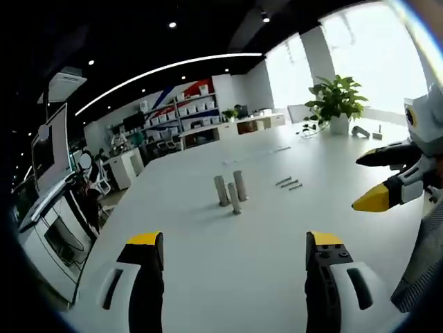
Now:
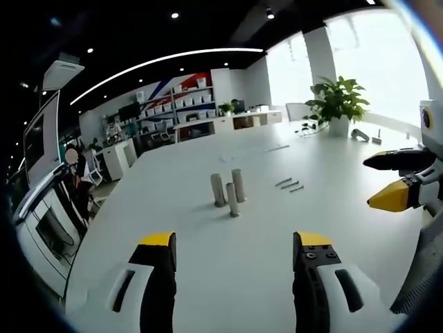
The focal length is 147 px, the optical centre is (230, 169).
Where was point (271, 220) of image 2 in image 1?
[272, 217]
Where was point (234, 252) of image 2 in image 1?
[236, 246]
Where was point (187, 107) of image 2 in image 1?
[191, 115]
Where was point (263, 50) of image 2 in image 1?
[262, 54]
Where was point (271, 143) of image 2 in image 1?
[273, 145]
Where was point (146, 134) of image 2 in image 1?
[152, 143]
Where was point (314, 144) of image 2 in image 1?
[315, 144]
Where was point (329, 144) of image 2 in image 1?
[330, 143]
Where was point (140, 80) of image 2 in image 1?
[143, 90]
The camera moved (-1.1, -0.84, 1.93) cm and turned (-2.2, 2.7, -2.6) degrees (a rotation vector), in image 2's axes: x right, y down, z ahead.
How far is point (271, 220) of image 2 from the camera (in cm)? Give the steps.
Same point in image 1: (272, 217)
Lens distortion: small
Without the rotation = (272, 217) rotated by (2.2, -2.7, 2.6) degrees = (262, 212)
Shift in x = 262 − 271 = -9 px, too small to triangulate
Depth ≈ 22.9 cm
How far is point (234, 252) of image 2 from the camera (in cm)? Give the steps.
Same point in image 1: (236, 246)
Lens distortion: too large to triangulate
Depth ≈ 18.3 cm
